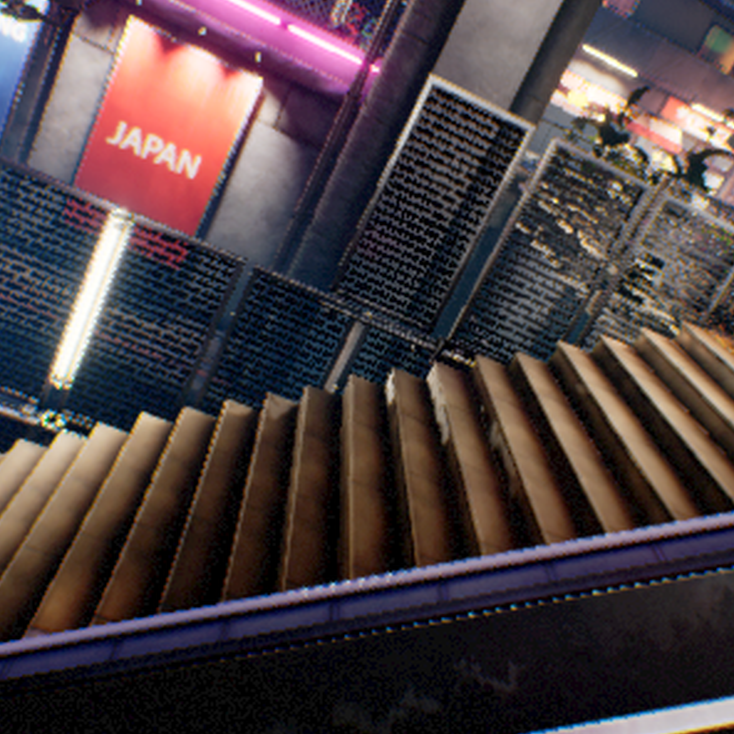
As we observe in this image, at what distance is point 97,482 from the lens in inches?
296

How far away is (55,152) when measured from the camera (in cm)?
1660

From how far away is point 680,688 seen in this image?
4140 mm

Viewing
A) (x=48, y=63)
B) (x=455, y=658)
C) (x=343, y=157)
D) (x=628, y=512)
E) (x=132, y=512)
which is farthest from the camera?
(x=48, y=63)

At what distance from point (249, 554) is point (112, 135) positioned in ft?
40.5

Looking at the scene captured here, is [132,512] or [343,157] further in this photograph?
[343,157]

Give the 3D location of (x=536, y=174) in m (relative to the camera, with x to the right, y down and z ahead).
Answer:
(1.69, -1.92, 7.62)

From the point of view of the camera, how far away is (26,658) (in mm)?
4307

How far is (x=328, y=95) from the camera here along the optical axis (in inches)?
630

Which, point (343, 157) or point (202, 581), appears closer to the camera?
point (202, 581)

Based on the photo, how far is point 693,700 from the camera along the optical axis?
4.17 metres

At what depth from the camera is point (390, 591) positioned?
4.21m

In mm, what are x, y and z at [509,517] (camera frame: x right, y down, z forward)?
(1053, 1068, 5845)

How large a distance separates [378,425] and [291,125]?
1076cm

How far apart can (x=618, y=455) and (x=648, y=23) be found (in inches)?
966

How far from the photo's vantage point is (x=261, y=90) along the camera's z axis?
1611 cm

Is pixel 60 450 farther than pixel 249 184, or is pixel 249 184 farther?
pixel 249 184

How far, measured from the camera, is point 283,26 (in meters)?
15.9

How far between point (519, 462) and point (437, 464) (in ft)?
2.52

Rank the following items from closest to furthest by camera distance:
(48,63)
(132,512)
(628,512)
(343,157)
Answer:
(628,512), (132,512), (343,157), (48,63)

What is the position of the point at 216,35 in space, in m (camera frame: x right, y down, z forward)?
(-2.97, -6.66, 15.52)

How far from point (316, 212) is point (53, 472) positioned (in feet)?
29.8

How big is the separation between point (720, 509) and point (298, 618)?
10.00 feet
